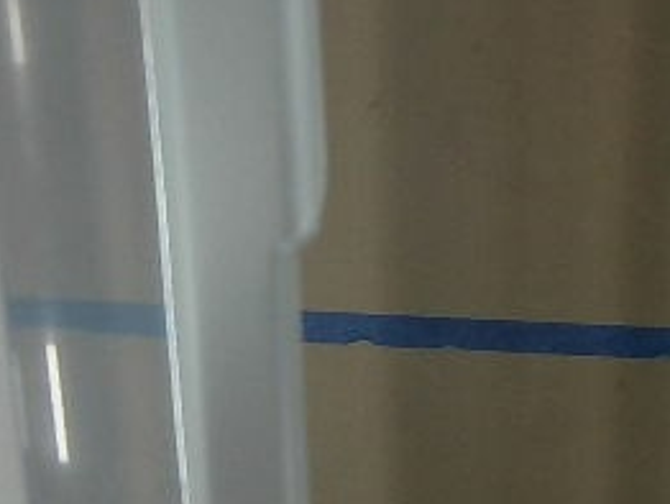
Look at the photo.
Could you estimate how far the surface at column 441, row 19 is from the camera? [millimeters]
308 millimetres
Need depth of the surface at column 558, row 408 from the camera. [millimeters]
341 millimetres
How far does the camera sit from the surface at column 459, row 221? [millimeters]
326 millimetres
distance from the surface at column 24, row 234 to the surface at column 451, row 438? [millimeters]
134 millimetres
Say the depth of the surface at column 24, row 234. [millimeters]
342 millimetres
